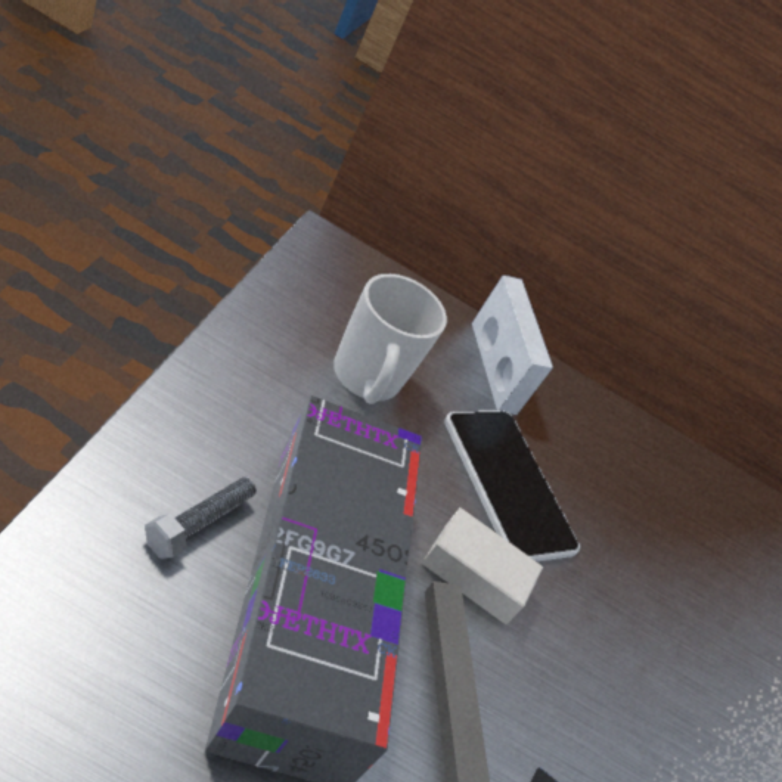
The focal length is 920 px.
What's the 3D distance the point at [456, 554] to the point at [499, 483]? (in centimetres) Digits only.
11.2
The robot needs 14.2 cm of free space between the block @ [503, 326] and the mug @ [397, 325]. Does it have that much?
nope
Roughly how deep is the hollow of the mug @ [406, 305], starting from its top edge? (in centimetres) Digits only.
7.9
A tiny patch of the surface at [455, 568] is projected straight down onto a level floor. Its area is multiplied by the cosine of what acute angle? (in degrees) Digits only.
89
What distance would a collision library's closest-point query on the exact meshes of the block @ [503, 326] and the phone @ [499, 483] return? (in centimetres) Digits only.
0.4
